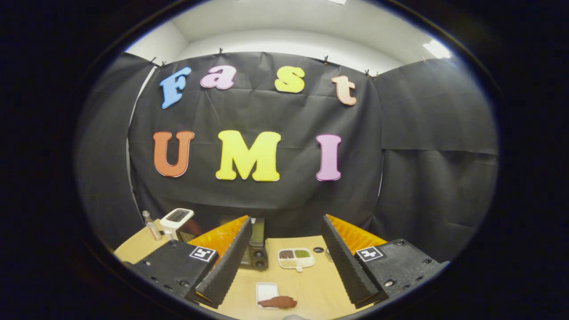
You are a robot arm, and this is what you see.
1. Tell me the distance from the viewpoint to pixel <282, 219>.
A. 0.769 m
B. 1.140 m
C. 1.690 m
A.
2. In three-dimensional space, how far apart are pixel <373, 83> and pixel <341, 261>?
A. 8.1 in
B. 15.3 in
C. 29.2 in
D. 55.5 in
D.
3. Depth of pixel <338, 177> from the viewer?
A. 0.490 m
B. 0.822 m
B.
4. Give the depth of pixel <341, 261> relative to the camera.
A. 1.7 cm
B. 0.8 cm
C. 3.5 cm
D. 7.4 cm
D.
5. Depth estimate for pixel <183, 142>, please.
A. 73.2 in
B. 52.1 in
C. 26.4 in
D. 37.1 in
C.
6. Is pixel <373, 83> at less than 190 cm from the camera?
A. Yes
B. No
A.
